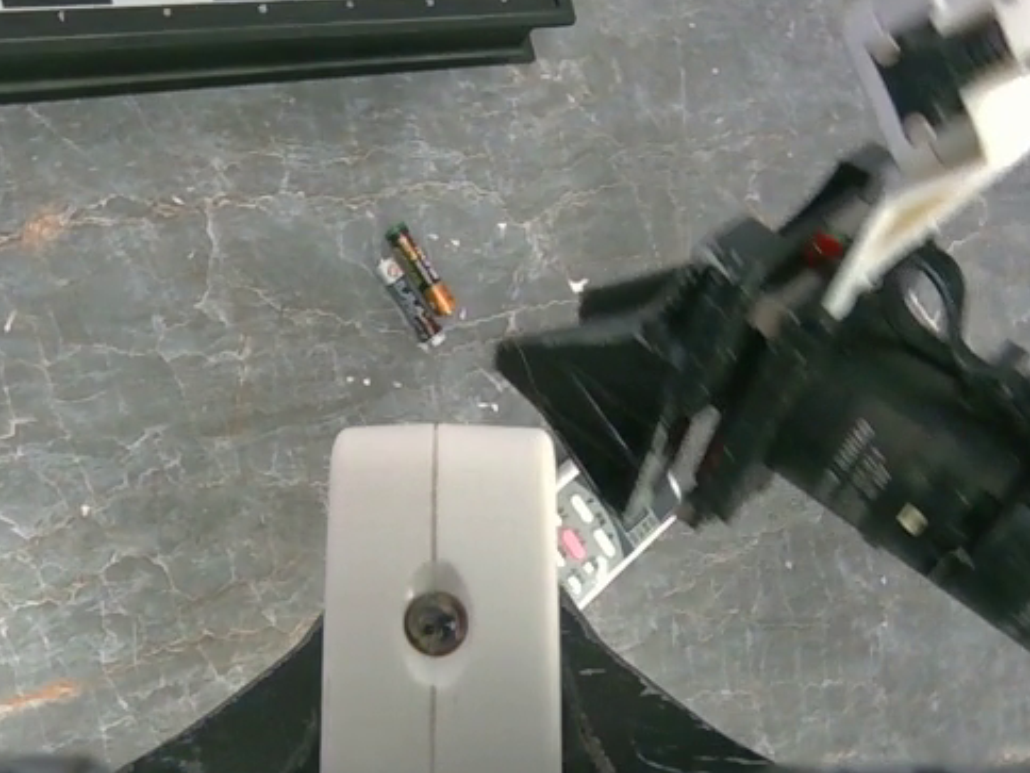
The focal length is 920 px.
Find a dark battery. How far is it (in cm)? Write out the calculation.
Position in the image: (403, 243)
Edge pixels: (392, 226), (451, 315)
Size in pixels = √((451 − 392)² + (315 − 226)²) = 107 px
Real size ≈ 4.5 cm
Distance from the camera = focal length × real size ÷ size in pixels = 920 × 4.5 ÷ 107 = 38.7 cm
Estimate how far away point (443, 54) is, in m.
0.405
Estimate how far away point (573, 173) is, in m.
0.439
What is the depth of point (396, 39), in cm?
38.0
